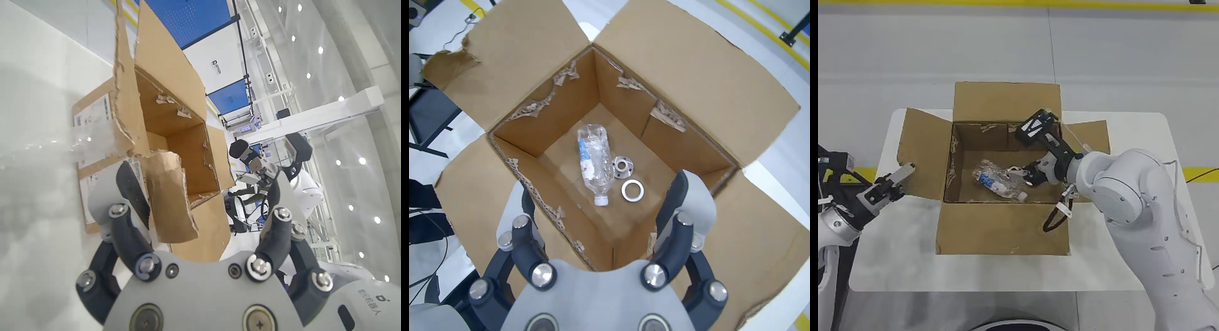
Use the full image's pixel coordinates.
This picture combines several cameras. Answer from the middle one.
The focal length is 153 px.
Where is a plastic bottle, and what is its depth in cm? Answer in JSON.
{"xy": [596, 163], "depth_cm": 32.4}
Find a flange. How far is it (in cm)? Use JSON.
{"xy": [622, 167], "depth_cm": 36.4}
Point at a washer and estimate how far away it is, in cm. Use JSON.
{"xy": [632, 190], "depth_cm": 35.5}
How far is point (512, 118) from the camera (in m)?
0.243
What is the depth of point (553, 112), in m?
0.301
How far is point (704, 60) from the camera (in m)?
0.207
